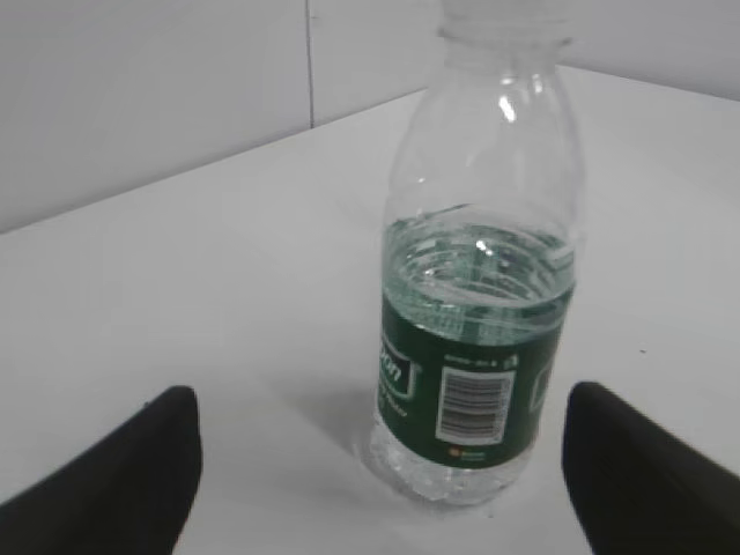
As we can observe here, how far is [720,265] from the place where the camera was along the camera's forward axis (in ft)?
1.130

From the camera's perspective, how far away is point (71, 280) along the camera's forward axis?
0.299m

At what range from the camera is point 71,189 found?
0.367 m

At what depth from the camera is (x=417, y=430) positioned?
18.5 centimetres

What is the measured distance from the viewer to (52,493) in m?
0.072

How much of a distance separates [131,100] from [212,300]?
0.166 meters

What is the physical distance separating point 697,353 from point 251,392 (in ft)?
0.693

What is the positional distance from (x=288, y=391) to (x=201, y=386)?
0.037m

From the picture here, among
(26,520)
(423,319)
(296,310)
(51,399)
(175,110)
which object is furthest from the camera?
(175,110)

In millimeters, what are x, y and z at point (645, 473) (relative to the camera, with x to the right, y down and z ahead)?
(39, 31, 82)

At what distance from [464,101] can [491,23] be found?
12.3 centimetres

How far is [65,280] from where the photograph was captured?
0.299 m

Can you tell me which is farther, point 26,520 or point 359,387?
point 359,387

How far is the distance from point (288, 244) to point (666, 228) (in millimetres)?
250

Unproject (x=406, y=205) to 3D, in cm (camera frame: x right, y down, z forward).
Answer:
(2.5, -3.7, 39.6)

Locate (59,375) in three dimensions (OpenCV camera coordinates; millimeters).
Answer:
(-130, 49, 241)

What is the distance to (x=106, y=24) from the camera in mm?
344

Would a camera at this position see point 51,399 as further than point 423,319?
Yes

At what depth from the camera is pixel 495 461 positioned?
0.186m

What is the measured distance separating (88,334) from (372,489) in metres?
0.152

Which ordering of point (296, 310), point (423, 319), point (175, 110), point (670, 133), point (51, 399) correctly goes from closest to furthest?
point (423, 319), point (51, 399), point (296, 310), point (175, 110), point (670, 133)

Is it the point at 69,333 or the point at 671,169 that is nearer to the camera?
the point at 69,333

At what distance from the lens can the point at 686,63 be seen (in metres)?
0.658
